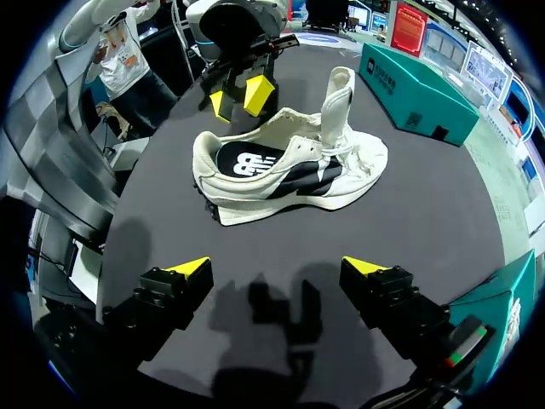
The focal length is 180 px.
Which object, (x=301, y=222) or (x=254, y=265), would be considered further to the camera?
(x=301, y=222)

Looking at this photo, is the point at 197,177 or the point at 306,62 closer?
the point at 197,177

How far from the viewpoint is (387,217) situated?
0.788 feet

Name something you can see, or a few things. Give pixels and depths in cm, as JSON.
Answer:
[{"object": "shoe", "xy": [298, 170], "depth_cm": 18.9}]

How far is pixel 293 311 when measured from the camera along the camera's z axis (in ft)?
0.610

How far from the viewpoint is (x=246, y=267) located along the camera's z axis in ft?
0.713

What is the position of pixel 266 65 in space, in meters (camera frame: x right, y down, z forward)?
(-0.010, -0.145, 0.162)

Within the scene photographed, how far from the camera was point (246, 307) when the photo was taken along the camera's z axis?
0.190 meters

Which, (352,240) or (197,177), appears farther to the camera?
(352,240)

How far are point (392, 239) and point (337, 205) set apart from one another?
0.334ft

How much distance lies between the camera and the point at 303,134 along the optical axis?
0.692 feet

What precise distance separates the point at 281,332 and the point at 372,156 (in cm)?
26.2

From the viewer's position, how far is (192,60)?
1.350m

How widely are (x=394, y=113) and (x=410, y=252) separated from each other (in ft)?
1.114

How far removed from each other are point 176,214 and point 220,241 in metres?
0.092

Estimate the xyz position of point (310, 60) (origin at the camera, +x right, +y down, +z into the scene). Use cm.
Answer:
(14.3, -57.2, 59.4)

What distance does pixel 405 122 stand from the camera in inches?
12.74

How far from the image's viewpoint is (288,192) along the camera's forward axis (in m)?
0.214
